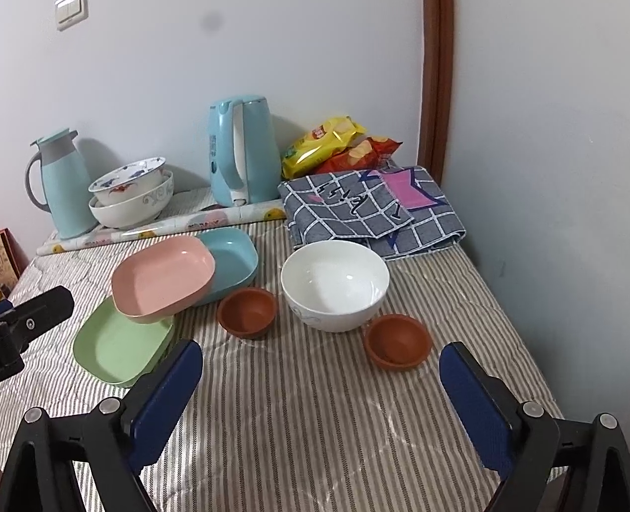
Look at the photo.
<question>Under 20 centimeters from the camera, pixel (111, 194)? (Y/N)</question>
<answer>N</answer>
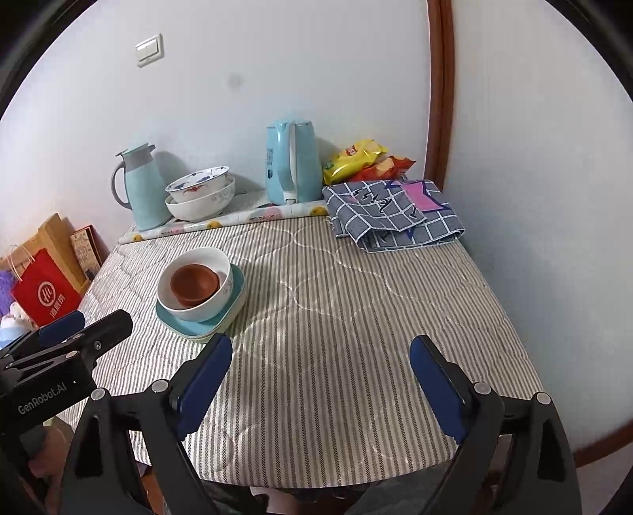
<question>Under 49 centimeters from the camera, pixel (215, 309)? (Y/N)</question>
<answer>Y</answer>
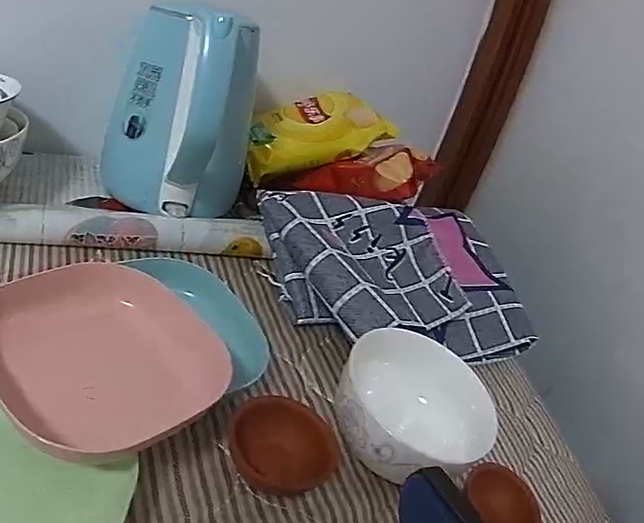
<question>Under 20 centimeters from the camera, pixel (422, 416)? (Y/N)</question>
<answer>N</answer>
